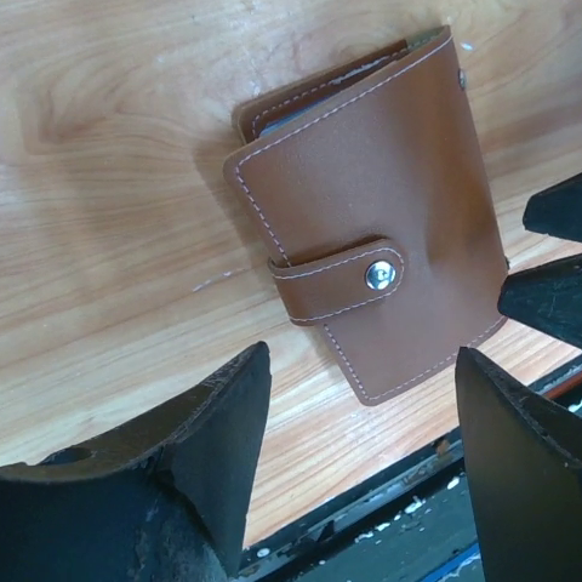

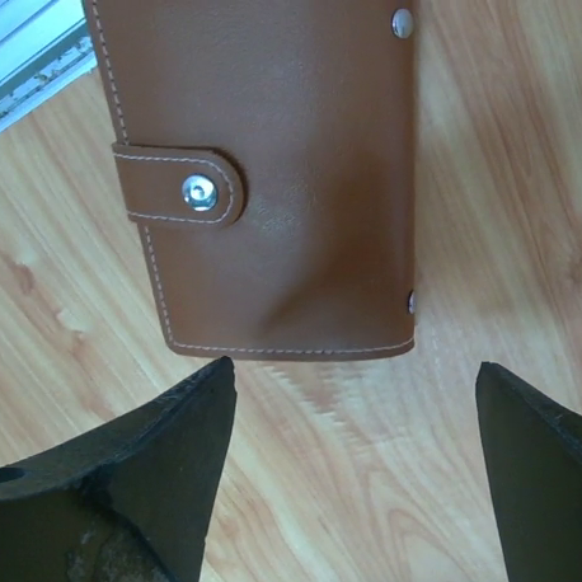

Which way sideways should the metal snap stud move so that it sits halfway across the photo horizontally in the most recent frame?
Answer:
right
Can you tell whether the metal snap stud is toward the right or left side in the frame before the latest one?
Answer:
right
